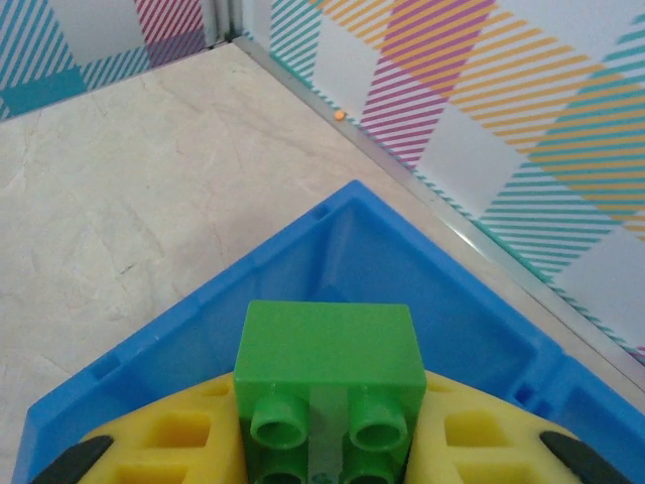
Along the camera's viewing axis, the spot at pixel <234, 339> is 25.5 centimeters out.
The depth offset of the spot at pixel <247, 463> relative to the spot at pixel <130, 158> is -31.0 centimeters.
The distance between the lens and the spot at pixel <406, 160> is 43.9 centimeters.
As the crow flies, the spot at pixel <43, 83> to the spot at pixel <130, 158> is 18.7 centimeters.
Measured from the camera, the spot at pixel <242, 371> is 6.5 centimeters away.
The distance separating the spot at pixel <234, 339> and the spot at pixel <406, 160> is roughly 28.4 centimeters.
